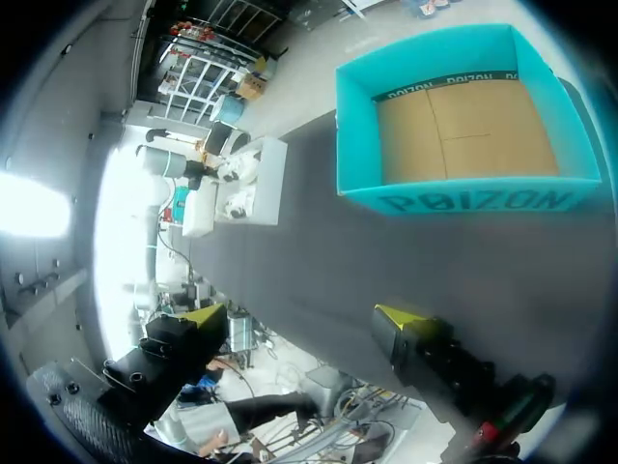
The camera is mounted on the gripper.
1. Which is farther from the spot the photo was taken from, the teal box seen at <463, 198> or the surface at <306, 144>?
surface at <306, 144>
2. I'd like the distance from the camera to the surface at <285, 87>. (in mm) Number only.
2246
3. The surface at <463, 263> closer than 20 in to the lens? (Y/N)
Y
